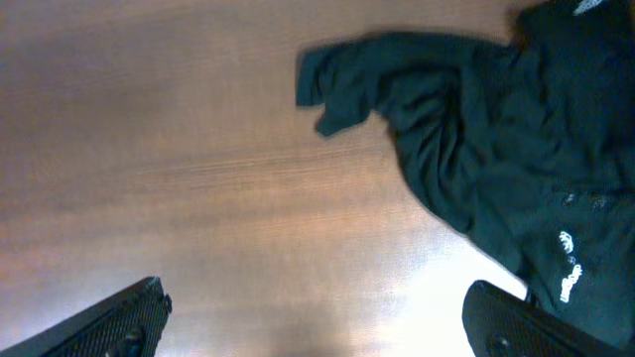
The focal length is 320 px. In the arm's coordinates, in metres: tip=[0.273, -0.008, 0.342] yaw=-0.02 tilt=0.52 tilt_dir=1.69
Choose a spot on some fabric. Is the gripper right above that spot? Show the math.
Fabric: pixel (510, 115)
Going straight down, the gripper lands at: (335, 226)
Gap right in the image ≈ 0.229 m
Gap up in the image ≈ 0.148 m
Image right, in the arm's axes = (cos(yaw), sin(yaw)) = (cos(-0.02), sin(-0.02)) = (1.000, -0.020)
Image up, in the arm's axes = (-sin(yaw), cos(yaw)) = (0.020, 1.000)
Move = gap right · image right + gap up · image up = 0.229 · (1.000, -0.020) + 0.148 · (0.020, 1.000) = (0.232, 0.143) m
Goal = tip + move = (0.273, -0.008) + (0.232, 0.143) = (0.505, 0.135) m
Length of the move = √(0.232² + 0.143²) = 0.273 m
Lined up (within 0.02 m)? 0.273 ≥ 0.02, so no
